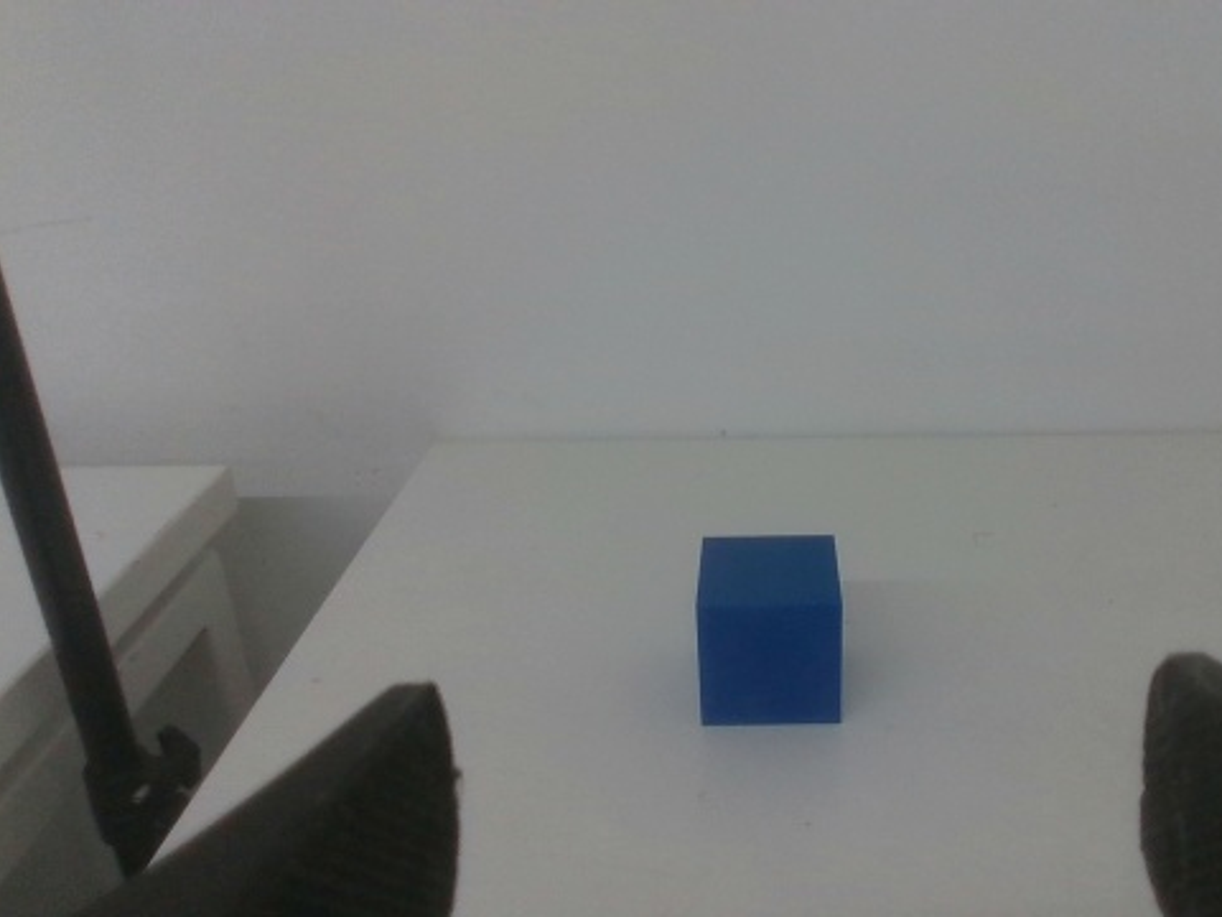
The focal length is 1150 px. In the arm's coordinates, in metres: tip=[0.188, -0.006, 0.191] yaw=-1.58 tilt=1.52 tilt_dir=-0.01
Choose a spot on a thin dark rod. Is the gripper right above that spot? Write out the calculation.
Thin dark rod: at (72, 627)
Going straight down, the gripper lands: below the image
Offset right in the image ~ -0.274 m
Offset up in the image ~ 0.290 m
Image right, in the arm's axes = (cos(yaw), sin(yaw)) = (cos(-1.58), sin(-1.58)) = (-0.009, -1.000)
Image up, in the arm's axes = (-sin(yaw), cos(yaw)) = (1.000, -0.009)
Move = offset right * image right + offset up * image up = -0.274 * (-0.009, -1.000) + 0.290 * (1.000, -0.009) = (0.292, 0.271) m
New position = tip + move = (0.188, -0.006) + (0.292, 0.271) = (0.480, 0.265) m
Length of the move = sqrt(0.292**2 + 0.271**2) = 0.398 m
Lined up (within 0.02 m)? 0.398 >= 0.02, so no
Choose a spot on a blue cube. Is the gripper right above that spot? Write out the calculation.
Blue cube: at (767, 576)
Going straight down, the gripper lands: below the image
Offset right in the image ~ -0.004 m
Offset up in the image ~ 0.266 m
Image right, in the arm's axes = (cos(yaw), sin(yaw)) = (cos(-1.58), sin(-1.58)) = (-0.009, -1.000)
Image up, in the arm's axes = (-sin(yaw), cos(yaw)) = (1.000, -0.009)
Move = offset right * image right + offset up * image up = -0.004 * (-0.009, -1.000) + 0.266 * (1.000, -0.009) = (0.266, 0.002) m
New position = tip + move = (0.188, -0.006) + (0.266, 0.002) = (0.454, -0.004) m
Length of the move = sqrt(0.266**2 + 0.002**2) = 0.266 m
Lined up (within 0.02 m)? 0.266 >= 0.02, so no
